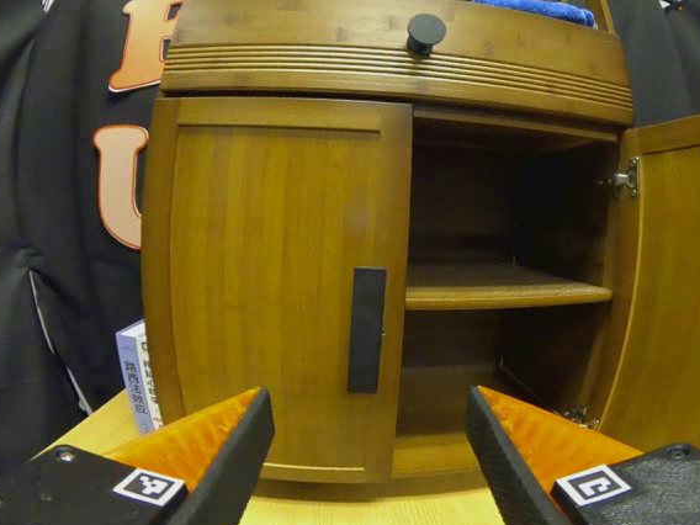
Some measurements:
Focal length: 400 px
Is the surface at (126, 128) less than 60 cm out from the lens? No
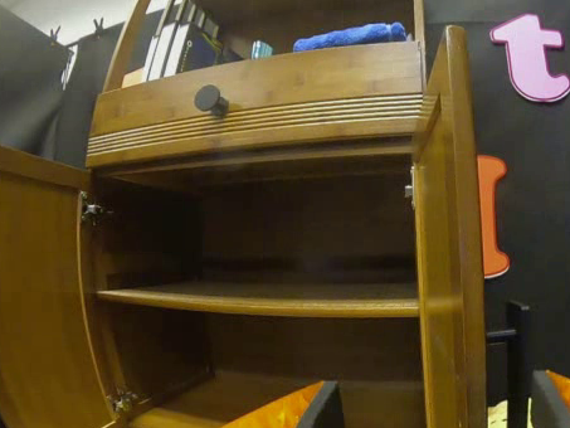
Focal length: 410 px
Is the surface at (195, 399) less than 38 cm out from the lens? No
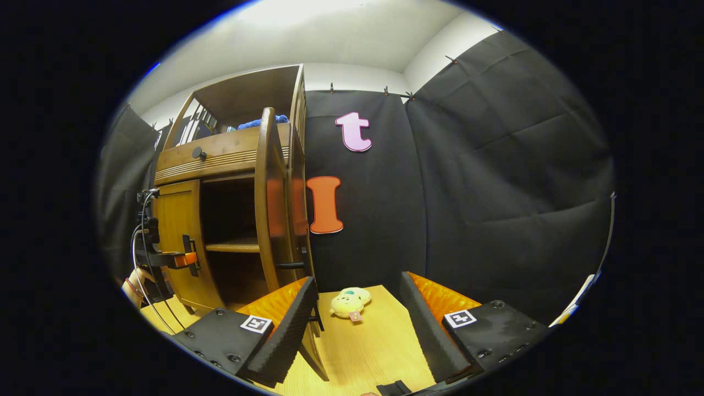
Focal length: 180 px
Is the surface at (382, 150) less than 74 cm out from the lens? No
